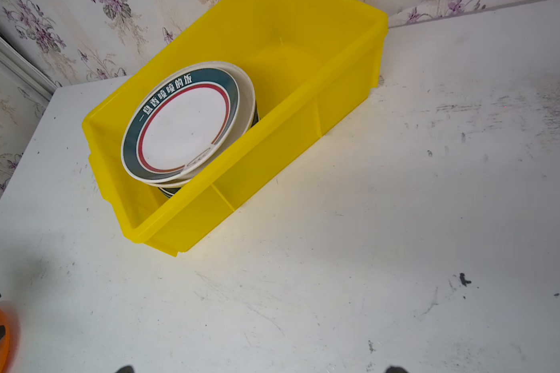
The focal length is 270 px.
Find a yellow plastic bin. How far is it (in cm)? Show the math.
Location: (302, 38)
Edges: (179, 36), (288, 163)
Span in the image = √((288 - 179)² + (163 - 36)²) = 167 px
True span ≈ 24.4 cm
Distance from the camera = focal length × true span / span in the image = 270 × 24.4 / 167 = 39.4 cm
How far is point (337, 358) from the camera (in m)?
0.275
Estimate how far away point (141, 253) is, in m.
0.402
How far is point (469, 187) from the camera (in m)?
0.292
